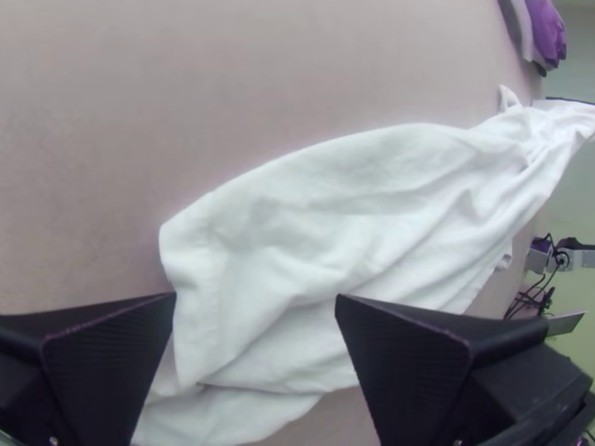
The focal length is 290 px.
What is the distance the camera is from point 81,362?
4.2cm

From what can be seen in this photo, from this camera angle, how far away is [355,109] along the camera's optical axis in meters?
0.152

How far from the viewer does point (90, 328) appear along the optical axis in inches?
1.86

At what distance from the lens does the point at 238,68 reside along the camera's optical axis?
0.375 ft

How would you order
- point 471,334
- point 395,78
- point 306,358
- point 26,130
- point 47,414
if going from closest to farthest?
point 47,414, point 471,334, point 26,130, point 306,358, point 395,78

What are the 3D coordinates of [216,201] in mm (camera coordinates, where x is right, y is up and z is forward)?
(-34, 9, 117)

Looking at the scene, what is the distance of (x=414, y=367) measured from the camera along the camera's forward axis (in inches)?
2.42

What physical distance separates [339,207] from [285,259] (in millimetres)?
38

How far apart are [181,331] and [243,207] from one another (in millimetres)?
60

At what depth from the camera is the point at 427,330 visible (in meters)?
0.059

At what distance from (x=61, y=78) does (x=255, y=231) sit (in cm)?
11.0

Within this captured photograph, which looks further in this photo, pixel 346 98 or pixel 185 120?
pixel 346 98

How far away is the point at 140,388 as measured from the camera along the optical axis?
2.69 inches

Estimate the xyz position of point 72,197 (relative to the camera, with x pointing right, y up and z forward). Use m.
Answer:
(-0.090, 0.011, 0.089)

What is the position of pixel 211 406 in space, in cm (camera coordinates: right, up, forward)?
(-4.8, -11.2, 14.1)

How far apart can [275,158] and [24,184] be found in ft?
0.381

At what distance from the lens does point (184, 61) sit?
0.101 meters

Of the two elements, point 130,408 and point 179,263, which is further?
point 179,263

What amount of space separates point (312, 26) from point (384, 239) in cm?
12.2

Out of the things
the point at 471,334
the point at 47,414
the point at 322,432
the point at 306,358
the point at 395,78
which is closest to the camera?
the point at 47,414

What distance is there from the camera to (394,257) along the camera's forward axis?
152 millimetres

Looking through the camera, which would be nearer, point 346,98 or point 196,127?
point 196,127

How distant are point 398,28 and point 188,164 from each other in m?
0.174
